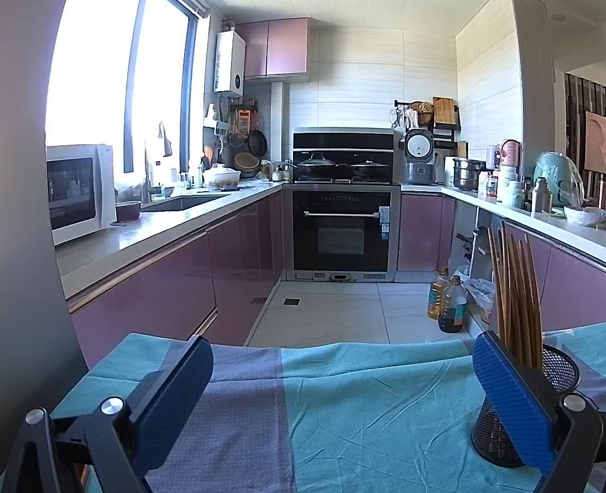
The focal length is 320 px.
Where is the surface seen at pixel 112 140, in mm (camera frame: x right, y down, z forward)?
(-986, -528, 1387)

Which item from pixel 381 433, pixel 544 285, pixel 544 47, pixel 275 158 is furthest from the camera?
pixel 275 158

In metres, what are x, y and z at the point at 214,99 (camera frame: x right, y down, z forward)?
(-0.699, -1.109, 2.244)

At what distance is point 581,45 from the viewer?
64.65 inches

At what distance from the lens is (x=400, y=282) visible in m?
2.472

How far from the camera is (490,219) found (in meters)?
1.524

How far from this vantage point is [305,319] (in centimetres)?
197.9

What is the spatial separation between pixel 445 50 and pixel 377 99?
85.7 cm

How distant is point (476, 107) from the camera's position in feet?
6.966

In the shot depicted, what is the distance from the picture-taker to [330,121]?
2.727 metres

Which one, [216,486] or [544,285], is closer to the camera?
[216,486]

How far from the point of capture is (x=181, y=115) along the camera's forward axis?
2.113 metres

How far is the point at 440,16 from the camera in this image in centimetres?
198.4

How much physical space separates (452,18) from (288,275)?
2550mm

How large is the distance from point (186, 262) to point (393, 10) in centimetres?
244.5

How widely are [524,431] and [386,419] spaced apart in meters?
0.264

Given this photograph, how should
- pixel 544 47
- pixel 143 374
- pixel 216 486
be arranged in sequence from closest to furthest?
pixel 216 486, pixel 143 374, pixel 544 47

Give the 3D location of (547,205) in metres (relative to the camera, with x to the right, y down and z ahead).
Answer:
(1.081, -0.184, 1.134)

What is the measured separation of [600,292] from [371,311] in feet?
5.003

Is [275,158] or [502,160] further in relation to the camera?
[275,158]

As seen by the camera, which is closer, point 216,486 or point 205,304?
point 216,486

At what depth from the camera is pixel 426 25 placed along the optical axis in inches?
86.76

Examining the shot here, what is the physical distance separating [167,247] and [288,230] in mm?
1637
